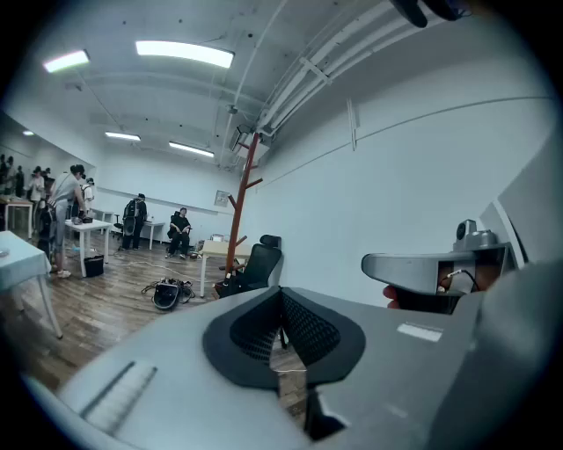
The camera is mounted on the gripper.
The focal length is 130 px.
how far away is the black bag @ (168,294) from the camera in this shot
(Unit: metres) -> 1.340 metres
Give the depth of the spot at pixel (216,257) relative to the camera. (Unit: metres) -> 3.717 metres
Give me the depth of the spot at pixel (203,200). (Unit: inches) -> 165.7 inches
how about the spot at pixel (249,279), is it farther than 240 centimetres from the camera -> No
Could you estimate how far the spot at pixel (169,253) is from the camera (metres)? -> 2.858 metres
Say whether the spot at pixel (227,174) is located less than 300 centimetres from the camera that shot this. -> No
